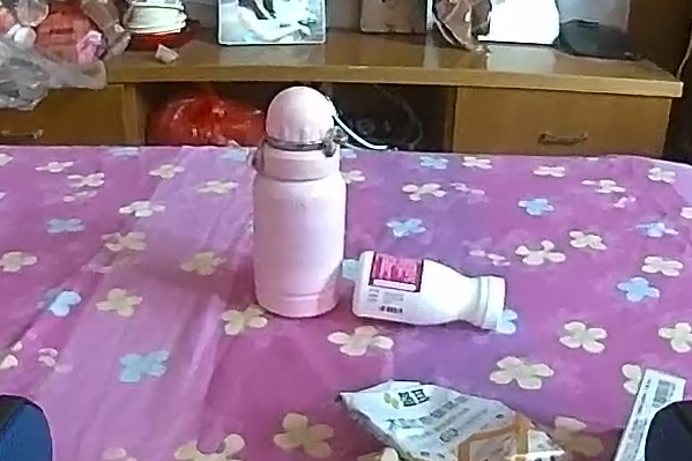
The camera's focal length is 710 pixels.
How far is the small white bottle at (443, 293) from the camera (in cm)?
51.6
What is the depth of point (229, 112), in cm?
155.4
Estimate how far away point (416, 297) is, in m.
0.504
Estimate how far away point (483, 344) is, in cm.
50.4
